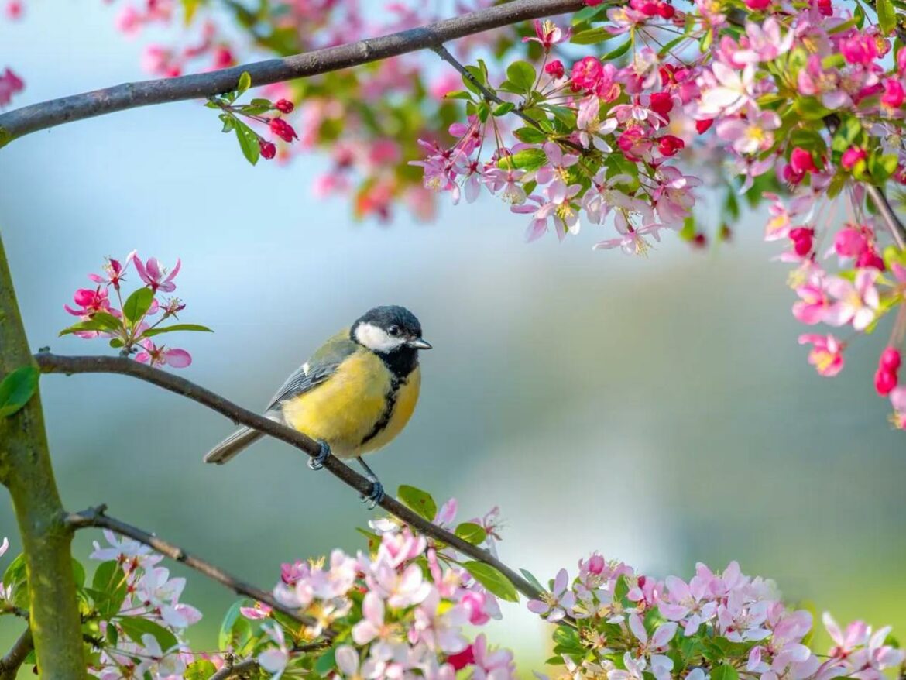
Relative to the camera, the great tit sits at a depth of 803 millimetres.
In this image, the depth of the spot at pixel (x=642, y=119) is roughly 567 millimetres.
A straight line from the spot at pixel (x=756, y=113) to the great tit at (x=350, y=391) would be 334 millimetres long.
Between the spot at pixel (x=512, y=158) and the spot at pixel (x=815, y=60), the distance is 116 millimetres.
From the lens, the spot at pixel (x=756, y=113) is about 512 millimetres away.
The spot at pixel (x=512, y=158) is at a depth of 581 millimetres.
